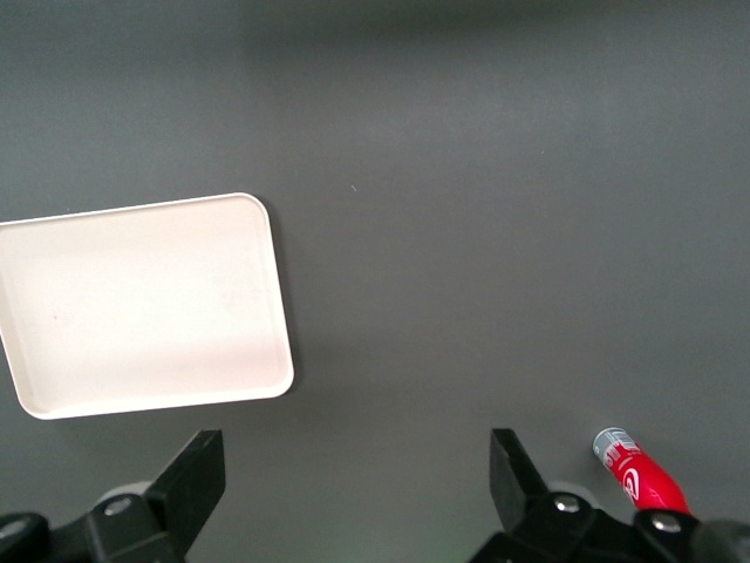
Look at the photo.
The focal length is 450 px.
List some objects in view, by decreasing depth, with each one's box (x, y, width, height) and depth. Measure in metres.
1. white rectangular tray: [0, 194, 293, 225]; 0.585 m
2. red bottle: [593, 428, 97, 86]; 0.495 m

